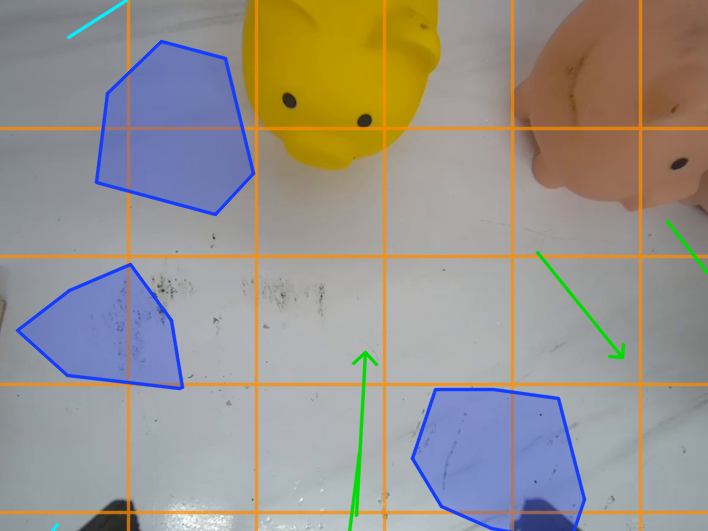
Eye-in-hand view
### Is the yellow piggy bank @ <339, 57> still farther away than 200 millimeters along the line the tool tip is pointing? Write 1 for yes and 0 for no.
0

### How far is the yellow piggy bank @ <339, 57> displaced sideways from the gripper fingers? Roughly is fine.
right by 4 millimeters

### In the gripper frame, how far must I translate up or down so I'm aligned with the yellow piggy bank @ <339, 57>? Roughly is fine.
up by 98 millimeters

